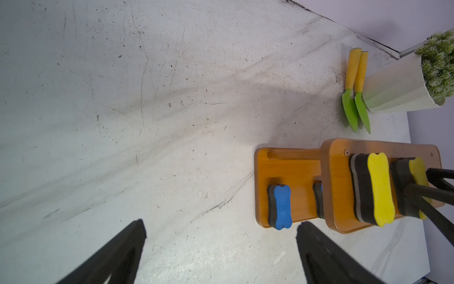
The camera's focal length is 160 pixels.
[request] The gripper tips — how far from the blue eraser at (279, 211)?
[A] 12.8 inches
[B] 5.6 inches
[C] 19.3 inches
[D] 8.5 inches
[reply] [D]
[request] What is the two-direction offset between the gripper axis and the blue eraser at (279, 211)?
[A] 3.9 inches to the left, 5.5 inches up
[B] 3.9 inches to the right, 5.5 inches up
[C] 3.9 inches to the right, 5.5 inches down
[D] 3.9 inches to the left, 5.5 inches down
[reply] [C]
